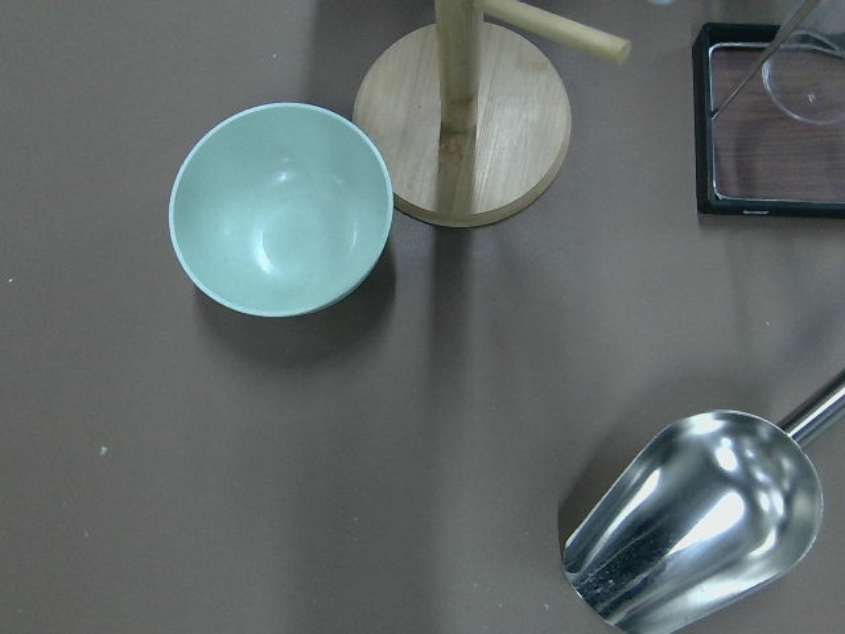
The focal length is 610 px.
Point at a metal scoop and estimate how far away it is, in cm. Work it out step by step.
Location: (710, 514)
Edge pixels: (678, 420), (761, 586)
Apparent size = sqrt((761 - 678)^2 + (586 - 420)^2) = 186 px
Real size: about 9.9 cm
Depth = focal length * real size / apparent size = 610 * 9.9 / 186 = 32.5 cm
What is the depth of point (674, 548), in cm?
34.6
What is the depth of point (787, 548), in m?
0.333
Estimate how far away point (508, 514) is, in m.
0.378
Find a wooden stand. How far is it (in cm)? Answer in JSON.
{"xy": [462, 105], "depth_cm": 38.1}
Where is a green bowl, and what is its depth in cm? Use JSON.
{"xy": [283, 194], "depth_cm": 41.3}
